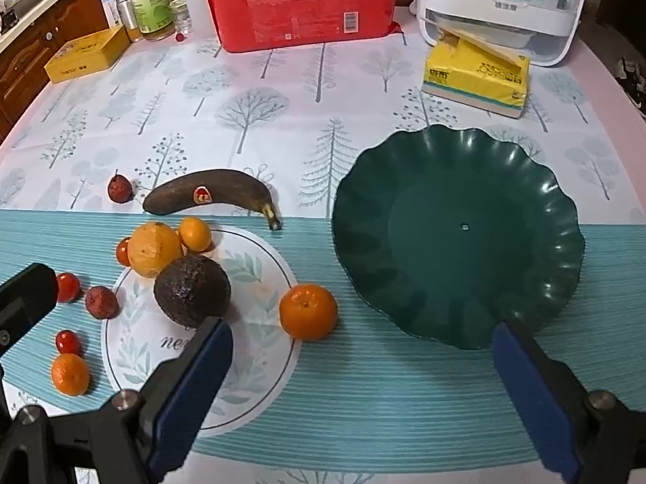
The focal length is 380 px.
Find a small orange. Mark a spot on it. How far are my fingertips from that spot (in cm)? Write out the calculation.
Where the fingertips would meet: at (365, 322), depth ≈ 12.9 cm
Small orange: at (307, 310), depth ≈ 27.1 cm
Forward = object depth − fingertip depth = 27.1 − 12.9 = 14.2 cm
Right of the fingertips ≈ -4.2 cm
Down from the fingertips ≈ 3.2 cm
Distance = √(forward² + right² + down²) = √(14.2² + (-4.2)² + 3.2²) = 15.1 cm
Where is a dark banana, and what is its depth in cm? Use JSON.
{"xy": [222, 185], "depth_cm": 34.8}
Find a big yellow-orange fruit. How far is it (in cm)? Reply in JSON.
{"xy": [153, 243], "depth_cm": 29.0}
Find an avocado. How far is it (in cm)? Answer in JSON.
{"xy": [192, 288], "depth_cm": 26.5}
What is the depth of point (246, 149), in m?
0.41
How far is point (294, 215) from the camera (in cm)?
36.1
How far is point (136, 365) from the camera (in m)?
0.27
